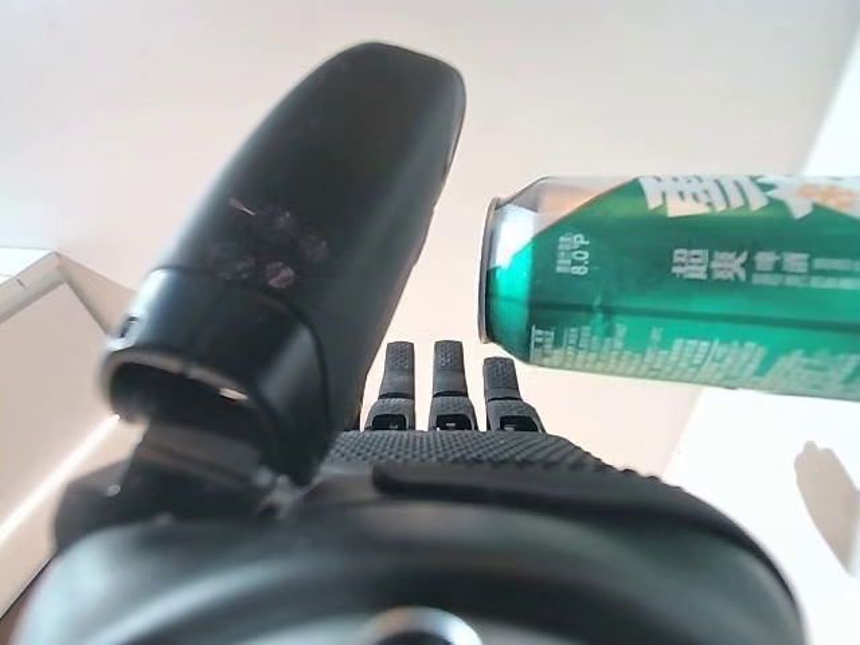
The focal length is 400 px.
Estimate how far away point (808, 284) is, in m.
0.10
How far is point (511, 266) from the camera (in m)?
0.12
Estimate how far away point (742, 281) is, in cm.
9.8
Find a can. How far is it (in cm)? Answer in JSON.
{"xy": [699, 303], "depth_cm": 10.2}
